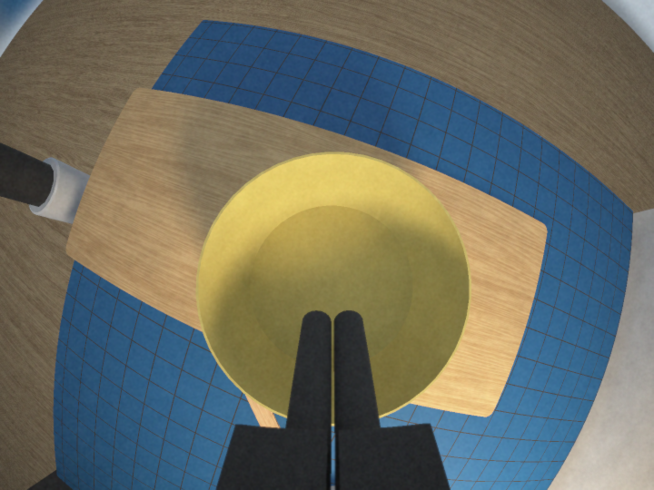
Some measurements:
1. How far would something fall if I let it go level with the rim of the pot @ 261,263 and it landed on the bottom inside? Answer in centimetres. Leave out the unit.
9
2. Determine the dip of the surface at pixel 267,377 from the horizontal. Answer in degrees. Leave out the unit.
79
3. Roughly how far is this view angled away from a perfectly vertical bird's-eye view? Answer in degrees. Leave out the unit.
6
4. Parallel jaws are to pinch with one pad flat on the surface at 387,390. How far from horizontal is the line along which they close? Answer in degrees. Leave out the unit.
7
